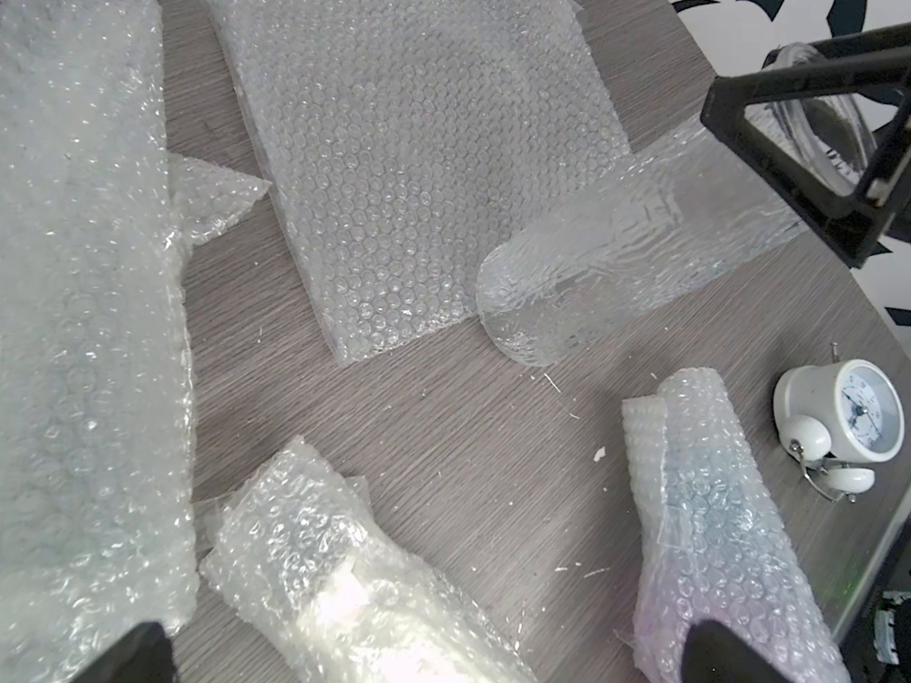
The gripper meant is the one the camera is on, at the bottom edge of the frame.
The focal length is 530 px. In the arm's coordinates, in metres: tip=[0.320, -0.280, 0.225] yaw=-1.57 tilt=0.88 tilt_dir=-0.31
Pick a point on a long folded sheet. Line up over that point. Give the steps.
Long folded sheet: pixel (55, 349)
Where the gripper would land: (295, 603)
Error right in the picture ~ -0.099 m
Error up in the picture ~ 0.085 m
Picture right, in the arm's axes = (cos(yaw), sin(yaw)) = (cos(-1.57), sin(-1.57)) = (0.001, -1.000)
Picture up, in the arm's axes = (-sin(yaw), cos(yaw)) = (1.000, 0.001)
Move = error right * picture right + error up * picture up = -0.099 * (0.001, -1.000) + 0.085 * (1.000, 0.001) = (0.085, 0.099) m
New position = tip + move = (0.320, -0.280) + (0.085, 0.099) = (0.405, -0.181) m
Length of the move = sqrt(0.085**2 + 0.099**2) = 0.130 m
Lined up already (within 0.02 m)? 0.130 >= 0.02, so no
